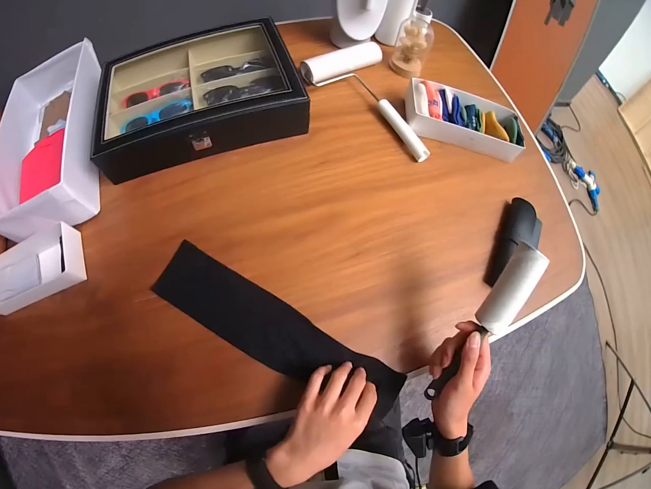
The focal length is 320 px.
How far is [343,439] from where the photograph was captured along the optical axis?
0.300 m

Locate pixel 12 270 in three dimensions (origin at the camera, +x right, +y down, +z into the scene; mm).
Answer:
(-515, 41, 331)

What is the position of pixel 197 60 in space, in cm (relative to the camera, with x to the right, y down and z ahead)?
(-22.4, -34.6, 48.1)

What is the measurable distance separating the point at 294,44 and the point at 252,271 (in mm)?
496

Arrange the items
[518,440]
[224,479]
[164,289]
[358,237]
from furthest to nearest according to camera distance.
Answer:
1. [518,440]
2. [358,237]
3. [164,289]
4. [224,479]

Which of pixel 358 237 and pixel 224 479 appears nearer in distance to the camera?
pixel 224 479

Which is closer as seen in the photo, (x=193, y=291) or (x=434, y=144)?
(x=193, y=291)

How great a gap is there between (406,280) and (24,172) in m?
0.711

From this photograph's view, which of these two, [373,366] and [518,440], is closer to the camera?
[373,366]

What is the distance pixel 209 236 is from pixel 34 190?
36.3 cm

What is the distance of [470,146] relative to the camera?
497 mm

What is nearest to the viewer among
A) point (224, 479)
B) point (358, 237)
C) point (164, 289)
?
point (224, 479)

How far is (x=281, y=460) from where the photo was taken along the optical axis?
289 millimetres

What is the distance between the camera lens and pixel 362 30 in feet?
1.641

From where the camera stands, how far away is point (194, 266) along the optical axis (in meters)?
0.408

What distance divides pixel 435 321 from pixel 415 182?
21.7cm

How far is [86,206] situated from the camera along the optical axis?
1.243 feet

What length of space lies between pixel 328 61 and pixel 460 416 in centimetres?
59.6

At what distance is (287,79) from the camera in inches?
16.77

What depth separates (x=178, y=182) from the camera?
43.8 centimetres

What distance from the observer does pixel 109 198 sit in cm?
42.6

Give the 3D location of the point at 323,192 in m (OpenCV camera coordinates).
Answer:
(-0.002, -0.075, 0.460)

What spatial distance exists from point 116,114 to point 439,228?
0.591m
